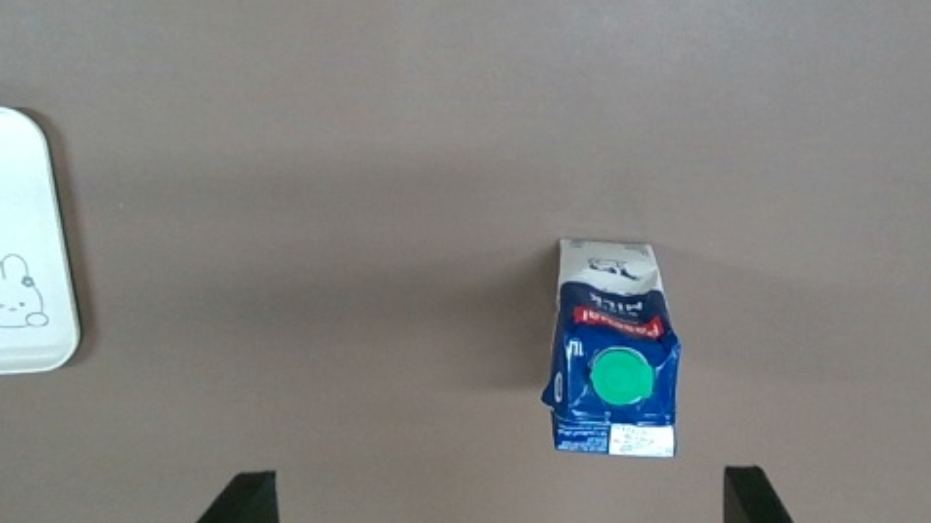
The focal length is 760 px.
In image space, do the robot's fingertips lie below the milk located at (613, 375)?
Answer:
Yes.
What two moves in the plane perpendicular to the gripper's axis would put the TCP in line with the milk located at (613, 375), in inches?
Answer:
Right: 1.9 inches; down: 2.6 inches.
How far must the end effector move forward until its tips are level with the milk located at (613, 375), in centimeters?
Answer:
Approx. 25.7 centimeters.
